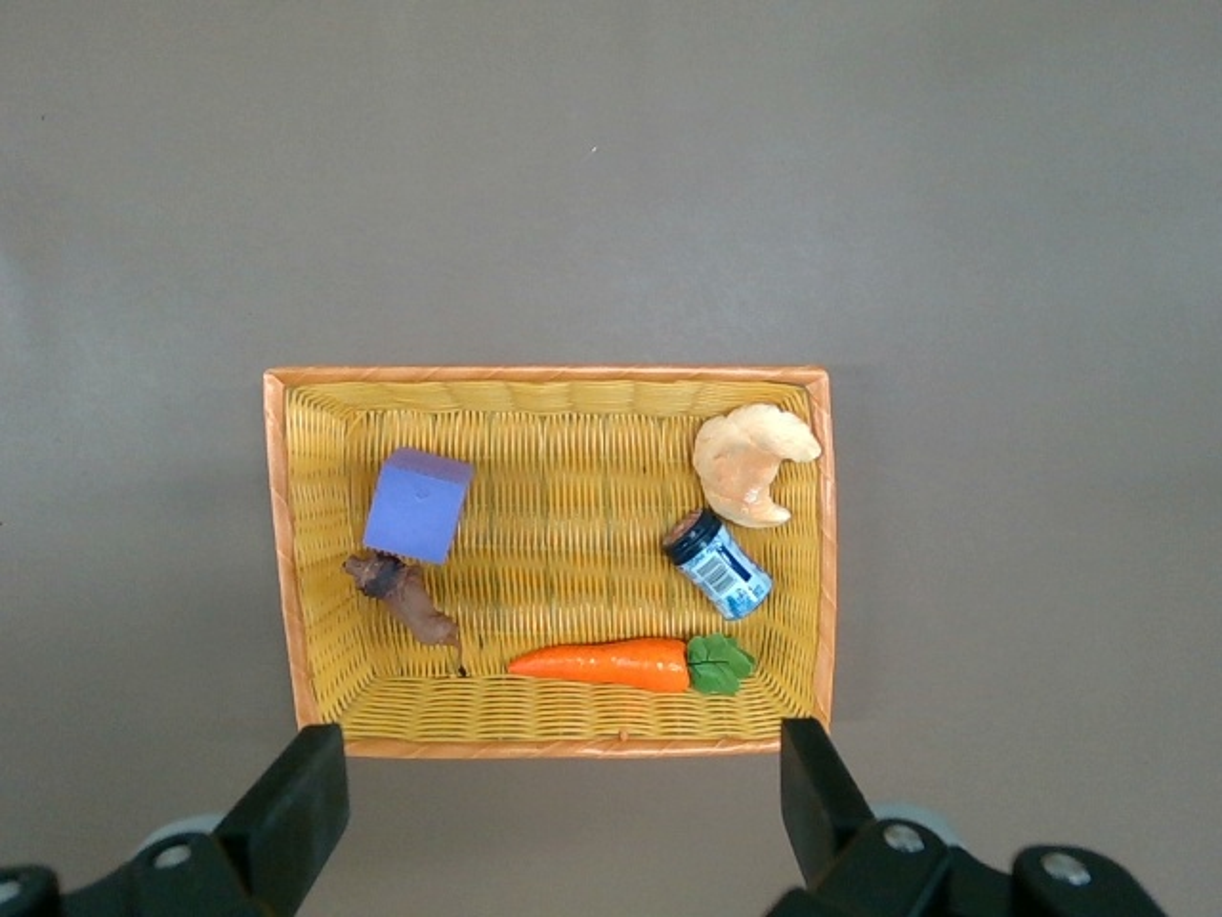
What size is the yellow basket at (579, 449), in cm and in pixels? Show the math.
Actual span ≈ 39.3 cm
Opposite edges: (279, 562), (833, 562)
Apparent span = 833 − 279 = 554 px
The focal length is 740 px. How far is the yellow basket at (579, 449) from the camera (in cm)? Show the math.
Distance = focal length × actual span ÷ apparent span = 740 × 39.3 ÷ 554 = 52.5 cm
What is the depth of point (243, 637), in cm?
59.3
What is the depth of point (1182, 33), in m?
0.554
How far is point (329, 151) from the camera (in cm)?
55.2
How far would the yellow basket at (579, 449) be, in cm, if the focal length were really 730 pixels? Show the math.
Distance = focal length × actual span ÷ apparent span = 730 × 39.3 ÷ 554 = 51.8 cm
